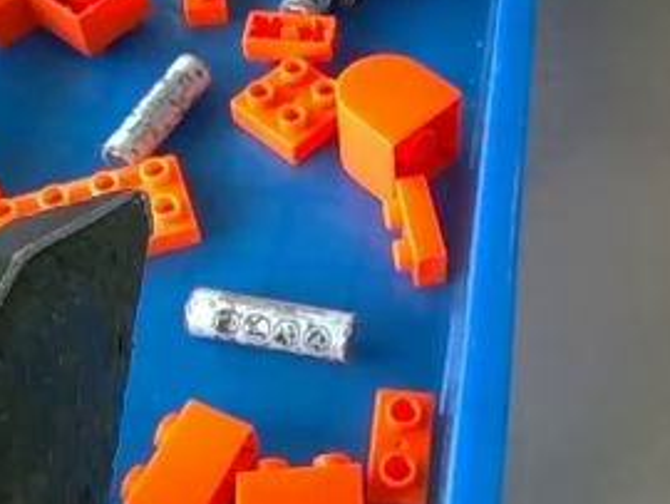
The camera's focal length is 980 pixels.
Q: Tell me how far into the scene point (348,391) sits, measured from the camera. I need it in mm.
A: Approximately 261 mm.
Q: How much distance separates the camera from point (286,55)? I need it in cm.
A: Approximately 32.1 cm.
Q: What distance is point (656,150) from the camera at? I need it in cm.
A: Approximately 30.6 cm.
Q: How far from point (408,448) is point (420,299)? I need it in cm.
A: Approximately 4.8 cm.
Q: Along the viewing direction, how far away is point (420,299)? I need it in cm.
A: Approximately 27.6 cm.
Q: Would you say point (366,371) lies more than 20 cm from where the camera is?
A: Yes.
